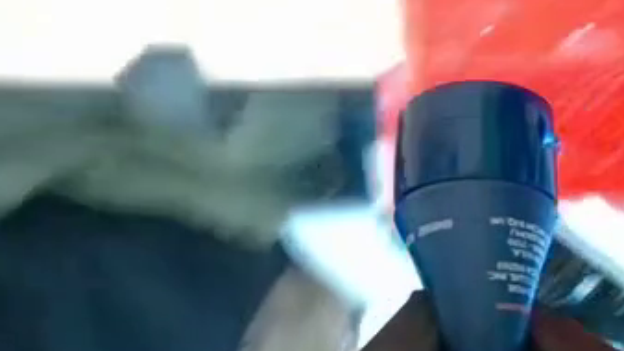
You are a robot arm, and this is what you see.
Q: camera to the dark blue tube near (x=482, y=226) distance pls
In inches, please.
A: Along the camera's viewing axis, the dark blue tube near (x=482, y=226) is 3.3 inches out.
Q: Which is the more distant of the point at (x=597, y=344) and the point at (x=43, y=37)?
A: Depth comparison of the point at (x=597, y=344) and the point at (x=43, y=37): the farther is the point at (x=43, y=37).
Q: Ranking the point at (x=253, y=91) and the point at (x=521, y=56) by distance from the camera, which comes out farther?
A: Depth comparison of the point at (x=253, y=91) and the point at (x=521, y=56): the farther is the point at (x=253, y=91).
Q: How far is the point at (x=120, y=72) from me, looking through this camera, in inches?
A: The depth of the point at (x=120, y=72) is 9.0 inches.
Q: Range to the point at (x=15, y=115), in inches?
A: In camera coordinates, the point at (x=15, y=115) has a depth of 9.8 inches.
Q: I need the actual distance from the point at (x=15, y=115) to the point at (x=597, y=344), not the on-screen one. In inches, please.
A: distance from the point at (x=15, y=115) to the point at (x=597, y=344) is roughly 9.2 inches
Q: Is the point at (x=52, y=72) more than 5 inches from where the picture was taken? Reply YES or NO.
A: YES.
